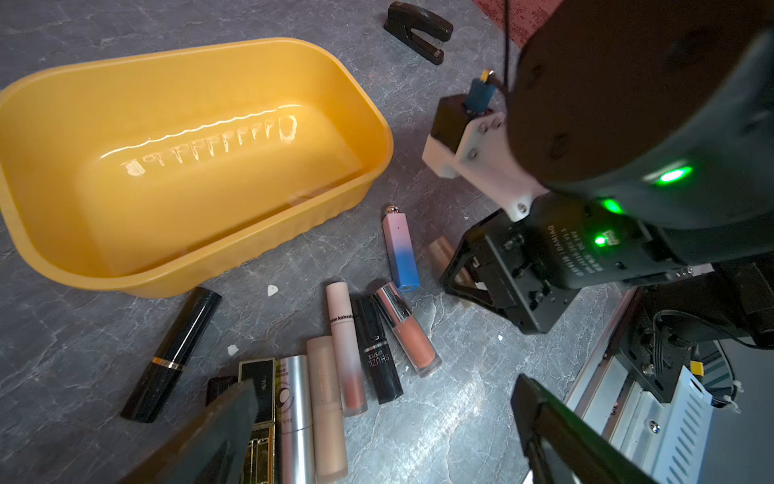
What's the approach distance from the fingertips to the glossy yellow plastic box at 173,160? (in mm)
Around 186 millimeters forward.

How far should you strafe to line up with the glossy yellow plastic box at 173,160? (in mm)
Close to 189 millimeters left.

